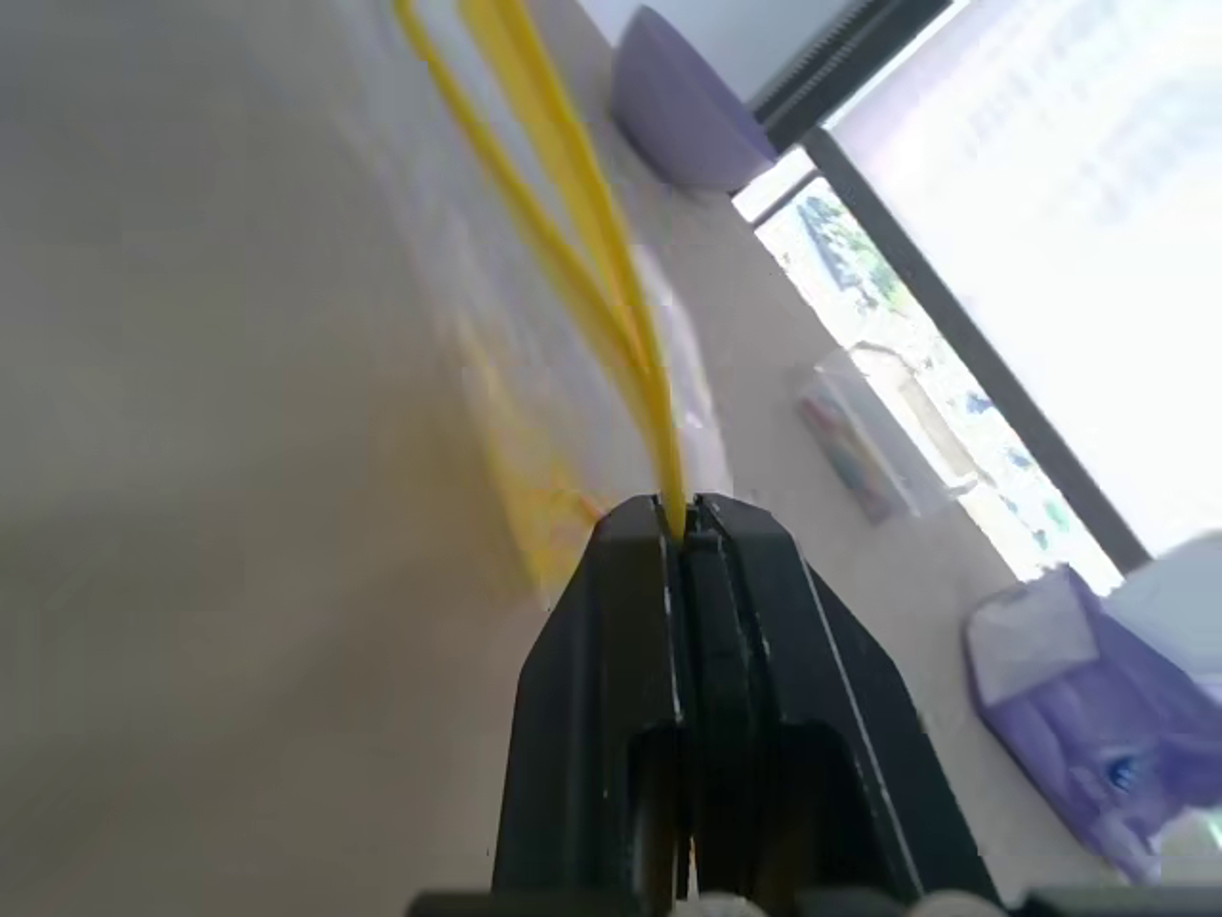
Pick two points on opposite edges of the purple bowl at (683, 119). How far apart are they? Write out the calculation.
Physical size ≈ 11.7 cm
Edges: (620, 45), (740, 186)
Size in the image = √((740 - 620)² + (186 - 45)²) = 185 px
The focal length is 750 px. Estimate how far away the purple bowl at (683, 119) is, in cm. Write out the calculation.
Distance = focal length × physical size / size in the image = 750 × 11.7 / 185 = 47.4 cm
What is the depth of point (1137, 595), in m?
0.355
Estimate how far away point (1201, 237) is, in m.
0.692
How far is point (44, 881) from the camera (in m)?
0.088
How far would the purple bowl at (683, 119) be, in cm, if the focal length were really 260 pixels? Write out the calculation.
Distance = focal length × physical size / size in the image = 260 × 11.7 / 185 = 16.4 cm
